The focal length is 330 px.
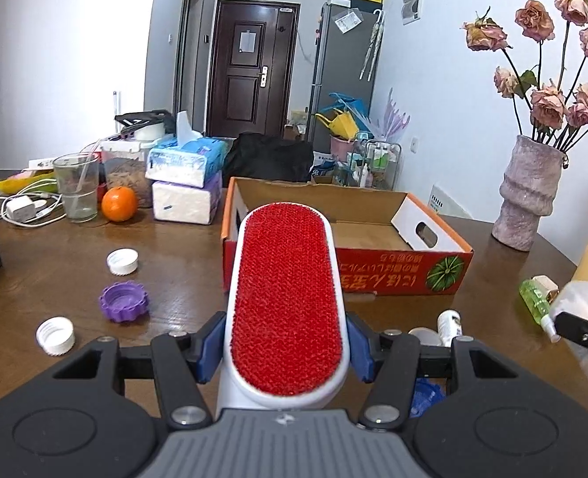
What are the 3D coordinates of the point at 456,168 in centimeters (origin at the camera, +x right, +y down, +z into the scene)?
(74.6, -32.4, 136.9)

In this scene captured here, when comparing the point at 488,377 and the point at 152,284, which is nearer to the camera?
the point at 488,377

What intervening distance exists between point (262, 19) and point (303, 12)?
0.567 m

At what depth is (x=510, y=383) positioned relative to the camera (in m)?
0.062

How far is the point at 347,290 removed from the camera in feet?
1.289

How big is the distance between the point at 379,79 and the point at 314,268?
9.550ft

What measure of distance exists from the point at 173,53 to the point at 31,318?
10.780ft

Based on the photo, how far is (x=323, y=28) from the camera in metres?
2.539

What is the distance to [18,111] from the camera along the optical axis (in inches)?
87.27

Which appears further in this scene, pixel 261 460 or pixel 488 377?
pixel 488 377

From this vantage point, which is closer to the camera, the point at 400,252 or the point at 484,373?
the point at 484,373

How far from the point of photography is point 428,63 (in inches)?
64.34

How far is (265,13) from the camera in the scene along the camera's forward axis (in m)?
3.769

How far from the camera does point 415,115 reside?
1.840 meters

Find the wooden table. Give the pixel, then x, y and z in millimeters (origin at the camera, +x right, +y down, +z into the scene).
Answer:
(68, 279), at (-282, 51, 343)

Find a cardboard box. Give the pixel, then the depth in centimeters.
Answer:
[377, 272], 38.4 centimeters

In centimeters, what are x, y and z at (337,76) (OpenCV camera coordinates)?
(40.2, -147.6, 274.6)

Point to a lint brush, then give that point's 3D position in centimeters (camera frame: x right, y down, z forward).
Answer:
(286, 297), at (-0.3, 2.5, 14.1)

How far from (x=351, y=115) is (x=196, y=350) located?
2714mm

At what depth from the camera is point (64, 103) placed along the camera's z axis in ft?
7.367
